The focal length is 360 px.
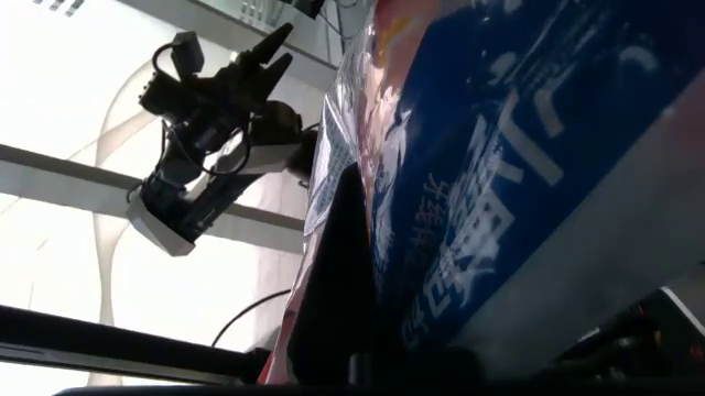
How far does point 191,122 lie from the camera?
56.9 centimetres

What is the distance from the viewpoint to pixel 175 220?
0.70 m

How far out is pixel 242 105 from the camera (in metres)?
0.56

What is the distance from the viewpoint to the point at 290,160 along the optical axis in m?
0.57

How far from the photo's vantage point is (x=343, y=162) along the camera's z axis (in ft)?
0.37

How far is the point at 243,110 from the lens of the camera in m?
0.56

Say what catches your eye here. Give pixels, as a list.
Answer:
- packet [497,165]

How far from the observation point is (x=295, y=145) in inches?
22.02

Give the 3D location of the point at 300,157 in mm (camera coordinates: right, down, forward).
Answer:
(-82, -62, 570)

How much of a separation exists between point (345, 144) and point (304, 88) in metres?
3.25

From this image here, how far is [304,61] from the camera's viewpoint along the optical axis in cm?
298.7

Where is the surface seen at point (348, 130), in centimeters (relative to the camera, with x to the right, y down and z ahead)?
(-0.1, -1.9, 10.5)

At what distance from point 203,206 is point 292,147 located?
238mm
